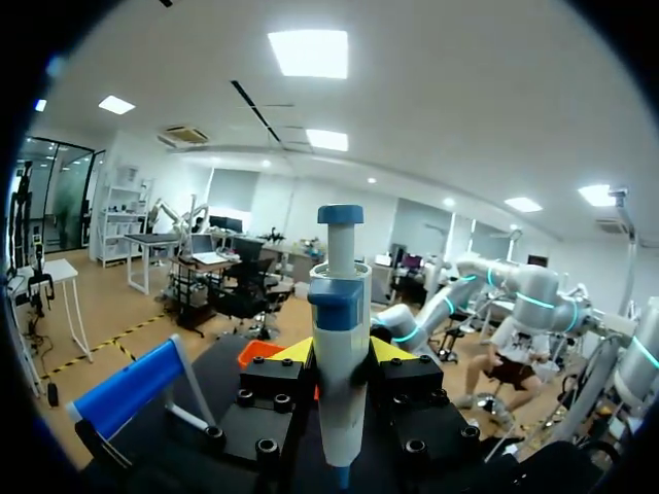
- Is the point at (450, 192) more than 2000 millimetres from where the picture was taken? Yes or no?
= Yes.
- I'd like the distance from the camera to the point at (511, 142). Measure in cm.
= 153.6
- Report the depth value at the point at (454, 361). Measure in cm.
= 236.6
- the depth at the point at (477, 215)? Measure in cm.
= 470.3
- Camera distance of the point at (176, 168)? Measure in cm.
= 398.6
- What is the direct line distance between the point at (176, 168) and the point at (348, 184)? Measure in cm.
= 444.9
